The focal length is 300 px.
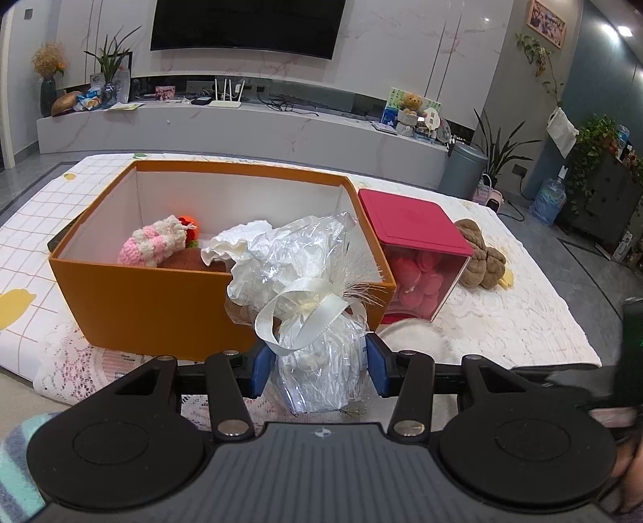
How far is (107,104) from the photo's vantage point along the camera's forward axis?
4.480 feet

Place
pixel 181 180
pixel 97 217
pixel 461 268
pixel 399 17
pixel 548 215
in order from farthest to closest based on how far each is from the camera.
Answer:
pixel 548 215 → pixel 399 17 → pixel 181 180 → pixel 461 268 → pixel 97 217

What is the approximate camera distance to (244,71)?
151.0 centimetres

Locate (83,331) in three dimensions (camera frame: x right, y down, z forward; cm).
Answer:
(-22.7, 5.8, 21.8)

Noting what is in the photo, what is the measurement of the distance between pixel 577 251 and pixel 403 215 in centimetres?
263.1

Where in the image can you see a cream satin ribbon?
[317, 322]

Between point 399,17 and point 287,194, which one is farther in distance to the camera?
point 399,17

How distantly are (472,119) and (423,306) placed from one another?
6.726ft

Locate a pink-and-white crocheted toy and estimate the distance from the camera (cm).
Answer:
[154,241], 28.0 cm

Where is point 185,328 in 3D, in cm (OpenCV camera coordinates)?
(-11.2, 4.7, 22.7)

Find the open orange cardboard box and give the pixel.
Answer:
[152, 297]

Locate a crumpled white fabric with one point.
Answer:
(237,241)

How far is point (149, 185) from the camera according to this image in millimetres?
343

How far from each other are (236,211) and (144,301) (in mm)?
214

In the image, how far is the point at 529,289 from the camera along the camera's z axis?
47.5 cm

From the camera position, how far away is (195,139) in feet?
5.13

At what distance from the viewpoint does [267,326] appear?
129mm

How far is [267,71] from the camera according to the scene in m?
1.53

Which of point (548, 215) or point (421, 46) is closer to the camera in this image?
point (421, 46)

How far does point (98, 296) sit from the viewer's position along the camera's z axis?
0.19 meters

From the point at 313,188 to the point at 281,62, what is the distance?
5.320ft
